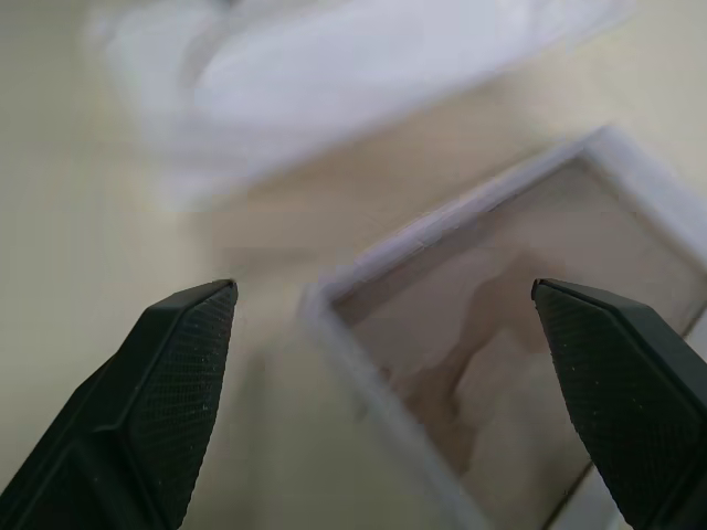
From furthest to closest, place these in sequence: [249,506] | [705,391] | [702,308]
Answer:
[702,308], [249,506], [705,391]

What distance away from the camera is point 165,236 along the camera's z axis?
13.2cm

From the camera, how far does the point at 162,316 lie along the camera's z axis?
7.2cm

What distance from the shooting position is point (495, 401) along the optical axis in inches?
5.09

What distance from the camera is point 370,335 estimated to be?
13.1cm

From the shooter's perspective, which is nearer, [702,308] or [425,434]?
[425,434]

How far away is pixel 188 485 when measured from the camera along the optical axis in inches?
2.79

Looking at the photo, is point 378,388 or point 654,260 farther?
point 654,260

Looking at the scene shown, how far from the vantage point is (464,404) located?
127 mm

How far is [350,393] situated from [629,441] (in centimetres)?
6.7

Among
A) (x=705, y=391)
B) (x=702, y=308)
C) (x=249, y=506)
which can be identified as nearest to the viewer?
(x=705, y=391)

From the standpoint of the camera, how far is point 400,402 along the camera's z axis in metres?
0.122

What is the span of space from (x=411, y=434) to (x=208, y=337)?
0.064m

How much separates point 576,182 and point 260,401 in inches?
6.80

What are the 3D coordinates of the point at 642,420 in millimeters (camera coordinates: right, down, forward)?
(45, 24, 65)

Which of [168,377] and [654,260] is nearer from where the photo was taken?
[168,377]

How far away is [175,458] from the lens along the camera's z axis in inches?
2.64

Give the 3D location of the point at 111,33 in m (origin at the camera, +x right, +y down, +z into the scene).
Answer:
(-0.095, -0.092, 0.172)

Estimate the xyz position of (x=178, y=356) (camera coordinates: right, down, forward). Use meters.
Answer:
(-0.027, 0.015, 0.069)

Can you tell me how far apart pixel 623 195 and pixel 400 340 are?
0.148 metres

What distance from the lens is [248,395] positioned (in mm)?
108

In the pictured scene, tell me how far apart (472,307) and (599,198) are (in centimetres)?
10.2

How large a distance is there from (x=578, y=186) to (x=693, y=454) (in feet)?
0.548
